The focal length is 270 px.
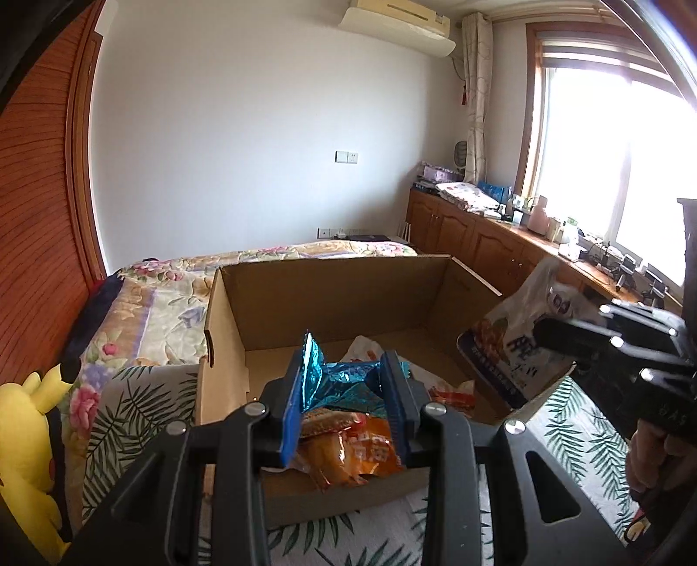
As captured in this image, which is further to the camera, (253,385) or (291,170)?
(291,170)

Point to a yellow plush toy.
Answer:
(31, 431)

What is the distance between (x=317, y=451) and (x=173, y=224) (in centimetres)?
194.2

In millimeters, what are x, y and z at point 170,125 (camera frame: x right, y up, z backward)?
(-1152, 1069, -1220)

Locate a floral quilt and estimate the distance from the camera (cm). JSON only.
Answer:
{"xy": [174, 283], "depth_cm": 86.8}

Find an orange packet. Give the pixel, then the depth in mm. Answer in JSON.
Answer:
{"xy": [349, 453], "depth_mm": 191}

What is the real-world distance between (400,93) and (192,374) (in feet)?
7.115

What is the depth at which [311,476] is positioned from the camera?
192 millimetres

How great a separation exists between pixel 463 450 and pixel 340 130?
1.987 meters

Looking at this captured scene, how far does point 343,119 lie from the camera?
1.625 m

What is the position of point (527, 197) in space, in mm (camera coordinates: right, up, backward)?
(1290, 656, -1510)

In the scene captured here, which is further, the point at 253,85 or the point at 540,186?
the point at 540,186

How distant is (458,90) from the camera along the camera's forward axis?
5.570 feet

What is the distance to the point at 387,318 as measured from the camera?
1.221ft

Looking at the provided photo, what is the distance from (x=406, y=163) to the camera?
6.423ft

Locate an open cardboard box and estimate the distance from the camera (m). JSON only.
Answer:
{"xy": [331, 301], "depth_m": 0.328}

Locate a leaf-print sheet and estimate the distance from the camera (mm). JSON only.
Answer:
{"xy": [144, 405], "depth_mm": 221}

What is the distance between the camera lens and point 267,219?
184.3 centimetres

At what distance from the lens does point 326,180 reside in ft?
6.031

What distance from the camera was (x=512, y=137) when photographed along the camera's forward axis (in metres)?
1.410

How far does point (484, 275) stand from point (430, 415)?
163.9cm

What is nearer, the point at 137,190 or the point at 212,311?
the point at 212,311

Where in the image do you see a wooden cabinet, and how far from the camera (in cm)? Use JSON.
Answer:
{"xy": [479, 235], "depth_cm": 147.9}
